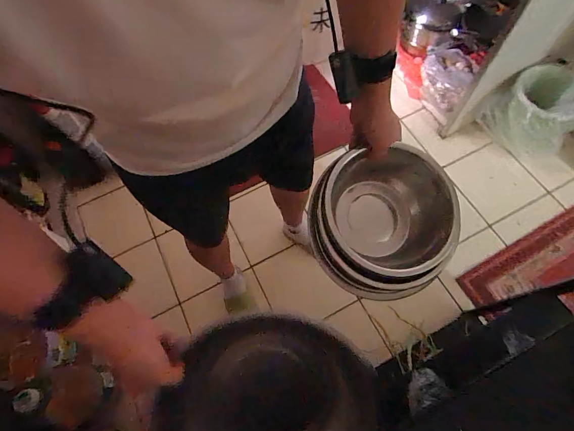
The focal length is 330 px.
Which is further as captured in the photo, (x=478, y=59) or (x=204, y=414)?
(x=478, y=59)

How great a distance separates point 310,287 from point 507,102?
1083mm

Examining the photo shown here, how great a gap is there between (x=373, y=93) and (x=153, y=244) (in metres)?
1.11

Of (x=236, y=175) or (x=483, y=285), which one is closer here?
(x=236, y=175)

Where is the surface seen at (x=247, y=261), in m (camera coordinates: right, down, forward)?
(-0.159, 0.185, 1.317)

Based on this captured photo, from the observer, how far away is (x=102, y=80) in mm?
231

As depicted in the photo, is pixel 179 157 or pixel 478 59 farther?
pixel 478 59

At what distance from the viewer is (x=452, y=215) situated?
0.58 metres

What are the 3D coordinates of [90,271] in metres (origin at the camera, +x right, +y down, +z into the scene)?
(-0.634, 0.182, 1.063)

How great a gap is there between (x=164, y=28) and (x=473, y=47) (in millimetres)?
1489

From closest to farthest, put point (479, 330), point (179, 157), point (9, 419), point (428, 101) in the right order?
point (179, 157)
point (9, 419)
point (479, 330)
point (428, 101)

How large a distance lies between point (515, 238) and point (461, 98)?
0.63 metres

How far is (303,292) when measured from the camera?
137.5cm

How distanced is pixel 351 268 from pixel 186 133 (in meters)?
0.33

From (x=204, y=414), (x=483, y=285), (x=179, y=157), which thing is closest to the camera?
(x=179, y=157)

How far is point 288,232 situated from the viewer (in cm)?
125.6

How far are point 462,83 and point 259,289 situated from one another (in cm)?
122.9

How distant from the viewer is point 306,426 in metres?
0.55

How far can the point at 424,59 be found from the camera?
4.836 ft

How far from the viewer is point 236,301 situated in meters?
1.24

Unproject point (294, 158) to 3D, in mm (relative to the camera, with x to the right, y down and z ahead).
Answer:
(19, -134, 778)

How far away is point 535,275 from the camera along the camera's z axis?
1246mm

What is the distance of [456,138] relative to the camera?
1.45 m
